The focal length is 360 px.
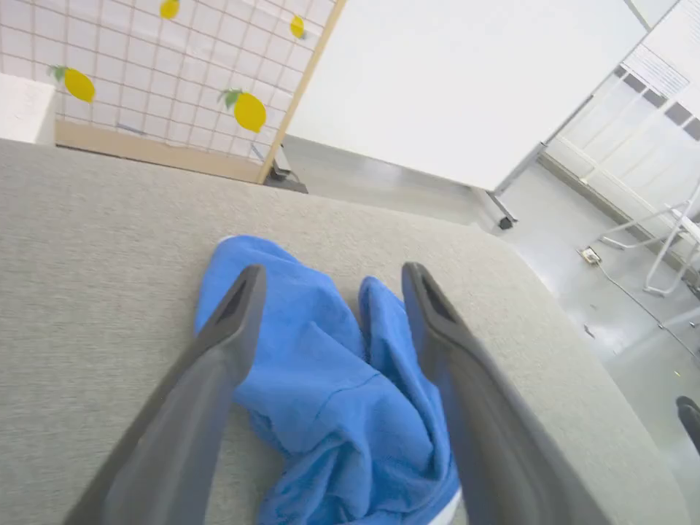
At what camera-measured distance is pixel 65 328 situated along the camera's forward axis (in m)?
0.19

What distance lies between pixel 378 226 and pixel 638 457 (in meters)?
0.40

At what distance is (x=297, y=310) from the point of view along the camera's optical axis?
0.24m

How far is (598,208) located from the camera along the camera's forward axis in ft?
9.73

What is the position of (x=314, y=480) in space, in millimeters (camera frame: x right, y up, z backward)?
(-17, -105, -172)

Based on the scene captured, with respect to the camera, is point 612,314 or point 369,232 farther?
point 612,314

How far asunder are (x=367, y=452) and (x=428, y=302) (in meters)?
0.10

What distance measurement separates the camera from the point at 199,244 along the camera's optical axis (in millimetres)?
278

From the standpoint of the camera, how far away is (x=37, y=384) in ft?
0.54

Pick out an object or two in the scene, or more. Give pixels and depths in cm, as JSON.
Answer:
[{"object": "blue garment", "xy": [329, 378], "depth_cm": 19.0}]

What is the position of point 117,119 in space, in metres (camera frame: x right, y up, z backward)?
(-0.489, 0.302, -0.695)

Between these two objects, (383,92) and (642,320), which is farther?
(642,320)

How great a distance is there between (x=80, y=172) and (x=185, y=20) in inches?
20.09

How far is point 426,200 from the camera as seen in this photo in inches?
58.10

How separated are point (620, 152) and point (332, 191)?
2749 millimetres

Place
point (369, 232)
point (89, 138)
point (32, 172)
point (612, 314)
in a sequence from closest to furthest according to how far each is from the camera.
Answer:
point (32, 172)
point (369, 232)
point (89, 138)
point (612, 314)

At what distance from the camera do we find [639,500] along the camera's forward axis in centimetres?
38.2

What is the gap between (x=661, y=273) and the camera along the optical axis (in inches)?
99.53
